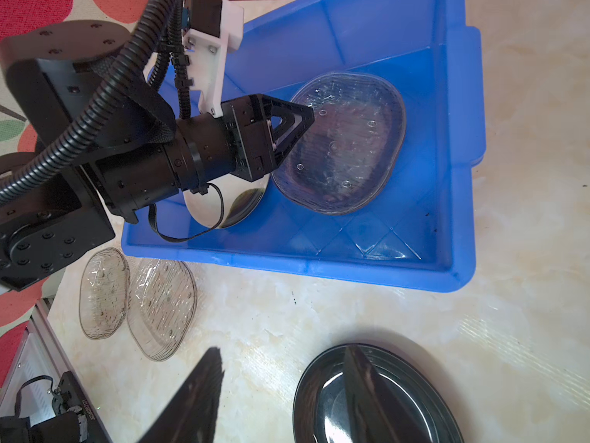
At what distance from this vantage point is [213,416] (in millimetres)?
86

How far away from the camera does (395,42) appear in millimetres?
274

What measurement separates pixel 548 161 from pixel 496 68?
0.314 ft

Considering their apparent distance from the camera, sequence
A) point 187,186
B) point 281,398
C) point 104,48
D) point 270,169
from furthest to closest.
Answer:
point 281,398 → point 270,169 → point 187,186 → point 104,48

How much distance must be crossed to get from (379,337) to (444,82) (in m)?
0.218

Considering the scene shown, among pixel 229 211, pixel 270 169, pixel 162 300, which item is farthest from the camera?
pixel 162 300

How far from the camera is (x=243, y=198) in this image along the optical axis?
0.345 metres

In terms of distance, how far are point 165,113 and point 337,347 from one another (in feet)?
0.815

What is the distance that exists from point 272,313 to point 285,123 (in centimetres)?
21.0

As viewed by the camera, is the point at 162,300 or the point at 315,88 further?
the point at 162,300

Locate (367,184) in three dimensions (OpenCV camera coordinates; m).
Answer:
(0.072, -0.035, 0.262)

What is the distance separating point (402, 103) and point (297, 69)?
140 mm

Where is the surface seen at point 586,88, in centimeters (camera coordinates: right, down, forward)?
(24.2, -10.5, 22.6)

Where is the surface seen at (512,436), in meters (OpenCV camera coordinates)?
(0.170, 0.158, 0.218)

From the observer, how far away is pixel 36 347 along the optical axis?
558mm

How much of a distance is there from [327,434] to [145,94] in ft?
1.063

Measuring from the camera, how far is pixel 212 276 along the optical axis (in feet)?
1.214

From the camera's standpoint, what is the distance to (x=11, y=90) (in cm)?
12.2

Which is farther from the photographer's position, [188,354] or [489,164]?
[188,354]

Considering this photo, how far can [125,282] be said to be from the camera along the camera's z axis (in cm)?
44.7

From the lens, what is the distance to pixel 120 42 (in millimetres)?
142

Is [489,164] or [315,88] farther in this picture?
[315,88]

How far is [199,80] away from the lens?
0.222m
